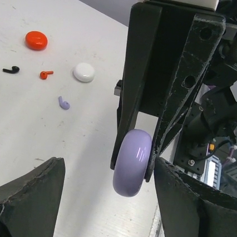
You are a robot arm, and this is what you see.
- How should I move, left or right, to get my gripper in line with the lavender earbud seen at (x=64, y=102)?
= left
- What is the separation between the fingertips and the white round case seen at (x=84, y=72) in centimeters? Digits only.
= 38.3
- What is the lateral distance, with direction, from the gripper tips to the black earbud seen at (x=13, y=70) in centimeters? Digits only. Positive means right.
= -20.0
